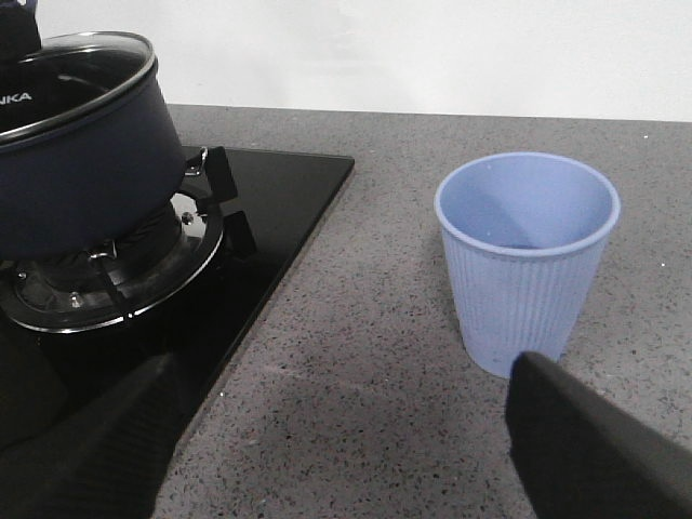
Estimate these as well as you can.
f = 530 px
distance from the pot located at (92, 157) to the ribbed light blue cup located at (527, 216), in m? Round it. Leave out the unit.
0.25

